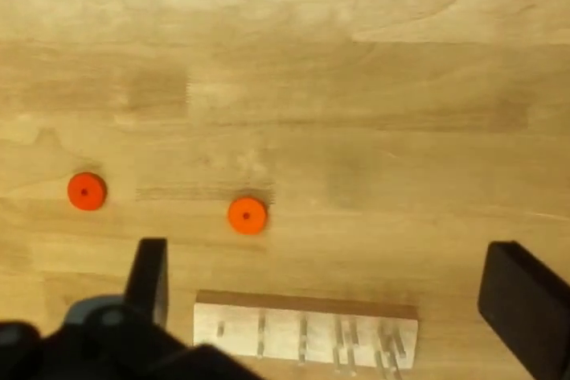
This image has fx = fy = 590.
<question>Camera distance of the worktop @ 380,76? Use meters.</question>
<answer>Relative to the camera, the worktop @ 380,76 sits at a depth of 0.514 meters.</answer>
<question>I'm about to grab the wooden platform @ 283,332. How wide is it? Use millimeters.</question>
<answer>A grasp on the wooden platform @ 283,332 requires a jaw opening of about 67 millimeters.</answer>
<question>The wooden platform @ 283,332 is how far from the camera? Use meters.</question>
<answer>Looking through the camera, the wooden platform @ 283,332 is about 0.580 meters away.</answer>
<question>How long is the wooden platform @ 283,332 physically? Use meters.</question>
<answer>End to end, the wooden platform @ 283,332 spans about 0.216 meters.</answer>
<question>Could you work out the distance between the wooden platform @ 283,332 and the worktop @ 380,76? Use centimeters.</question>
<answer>Going straight from the wooden platform @ 283,332 to the worktop @ 380,76 covers 25.9 centimeters.</answer>
